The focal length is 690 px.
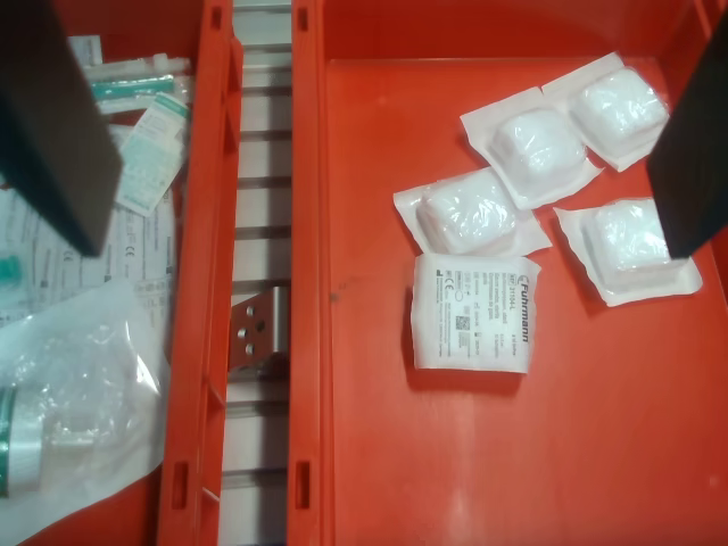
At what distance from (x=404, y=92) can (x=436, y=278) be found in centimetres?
16.7

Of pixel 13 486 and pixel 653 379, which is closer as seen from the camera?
pixel 13 486

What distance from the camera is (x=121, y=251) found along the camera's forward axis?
439 mm

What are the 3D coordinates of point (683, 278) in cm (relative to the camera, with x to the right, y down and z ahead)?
(20.5, 0.8, 45.1)

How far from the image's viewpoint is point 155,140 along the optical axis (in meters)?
0.466

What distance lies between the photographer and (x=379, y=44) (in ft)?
1.682

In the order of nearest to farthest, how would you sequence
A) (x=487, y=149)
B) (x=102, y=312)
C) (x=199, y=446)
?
(x=199, y=446)
(x=102, y=312)
(x=487, y=149)

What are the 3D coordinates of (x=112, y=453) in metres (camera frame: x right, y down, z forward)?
(-0.140, 0.104, 0.387)

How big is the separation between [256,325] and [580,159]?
9.62 inches

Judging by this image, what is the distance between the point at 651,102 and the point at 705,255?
11.1cm

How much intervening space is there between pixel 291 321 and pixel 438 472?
12.8 centimetres

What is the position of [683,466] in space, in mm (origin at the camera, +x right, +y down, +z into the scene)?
(185, 117, 406)

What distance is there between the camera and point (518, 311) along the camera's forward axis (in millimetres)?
411

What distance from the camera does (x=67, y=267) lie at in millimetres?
433

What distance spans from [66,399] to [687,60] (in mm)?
469

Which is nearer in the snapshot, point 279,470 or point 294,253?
point 294,253

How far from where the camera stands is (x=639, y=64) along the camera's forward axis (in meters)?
0.532

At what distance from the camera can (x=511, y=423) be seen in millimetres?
413

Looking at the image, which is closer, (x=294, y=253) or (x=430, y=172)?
(x=294, y=253)

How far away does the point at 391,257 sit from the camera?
0.457m

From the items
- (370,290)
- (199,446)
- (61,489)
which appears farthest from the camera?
(370,290)

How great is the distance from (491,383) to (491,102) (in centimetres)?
21.2

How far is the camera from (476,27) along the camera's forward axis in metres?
0.500
